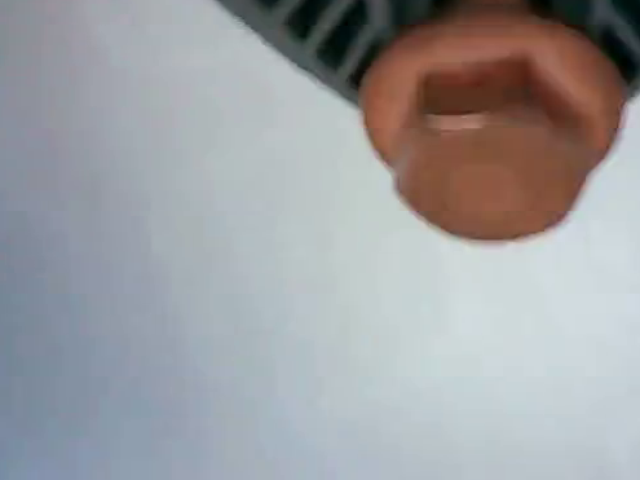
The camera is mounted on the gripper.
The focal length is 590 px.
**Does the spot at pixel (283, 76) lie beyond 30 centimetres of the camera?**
No.

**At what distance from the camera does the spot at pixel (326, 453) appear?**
Roughly 25.4 centimetres.

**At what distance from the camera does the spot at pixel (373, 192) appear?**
Roughly 23.3 centimetres.

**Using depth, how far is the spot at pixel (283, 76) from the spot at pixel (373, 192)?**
Roughly 5.6 centimetres.

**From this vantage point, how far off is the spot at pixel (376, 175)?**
Roughly 23.3 centimetres.

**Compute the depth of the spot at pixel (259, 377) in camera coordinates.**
Roughly 25.0 centimetres.

